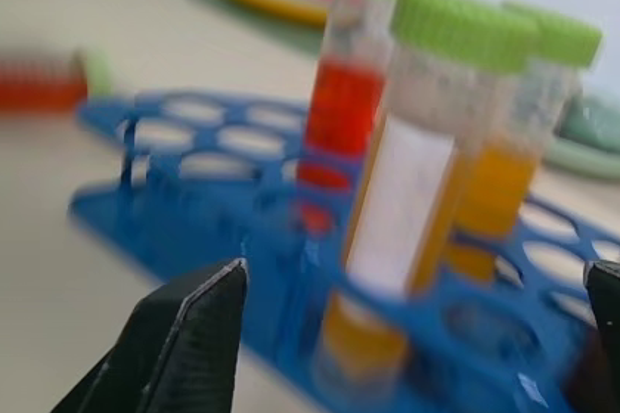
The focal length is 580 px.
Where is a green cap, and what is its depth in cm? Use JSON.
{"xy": [461, 28], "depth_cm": 13.3}
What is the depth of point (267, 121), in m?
0.285
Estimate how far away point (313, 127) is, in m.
0.244
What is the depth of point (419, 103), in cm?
14.4
